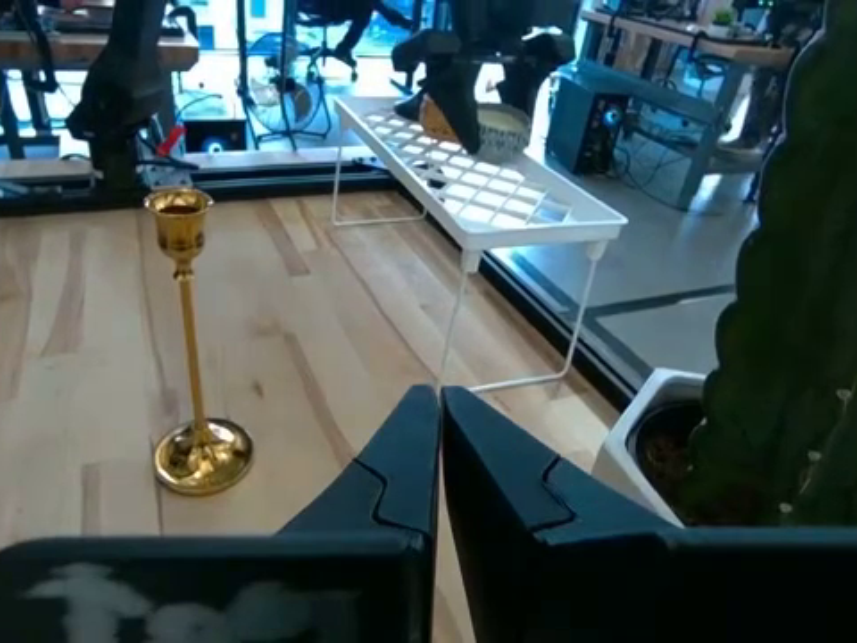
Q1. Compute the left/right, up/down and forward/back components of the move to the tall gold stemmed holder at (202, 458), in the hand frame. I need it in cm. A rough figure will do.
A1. Left by 14 cm / down by 17 cm / forward by 23 cm.

